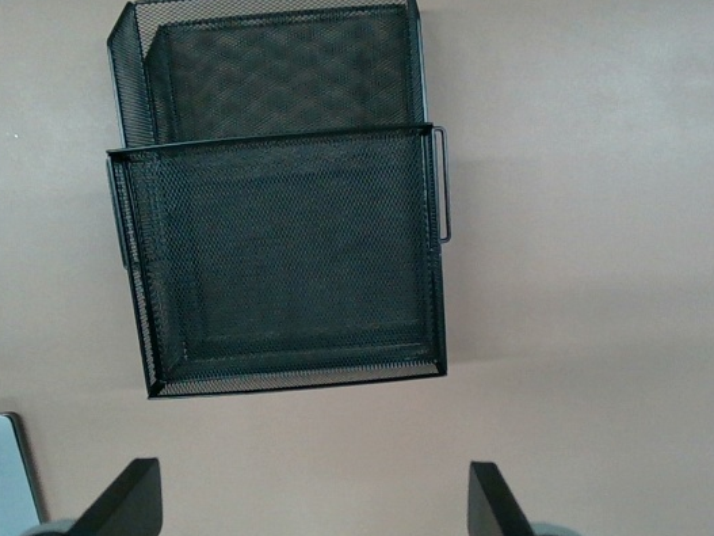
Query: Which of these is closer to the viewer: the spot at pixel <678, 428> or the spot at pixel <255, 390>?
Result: the spot at pixel <255, 390>
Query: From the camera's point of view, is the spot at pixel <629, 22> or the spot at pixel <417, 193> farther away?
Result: the spot at pixel <629, 22>
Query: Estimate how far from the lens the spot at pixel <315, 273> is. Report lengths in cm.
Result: 54.2 cm
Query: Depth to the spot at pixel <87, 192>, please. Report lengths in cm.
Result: 55.1 cm
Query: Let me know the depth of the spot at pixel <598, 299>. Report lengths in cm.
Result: 57.7 cm
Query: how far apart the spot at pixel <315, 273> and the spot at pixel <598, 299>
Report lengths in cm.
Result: 31.3 cm
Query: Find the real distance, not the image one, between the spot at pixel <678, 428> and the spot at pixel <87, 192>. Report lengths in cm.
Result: 71.1 cm
